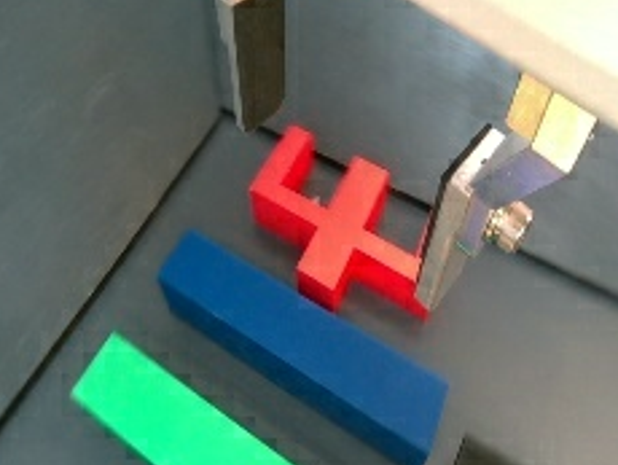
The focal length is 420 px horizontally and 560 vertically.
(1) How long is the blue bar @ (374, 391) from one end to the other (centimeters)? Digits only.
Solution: 19.6
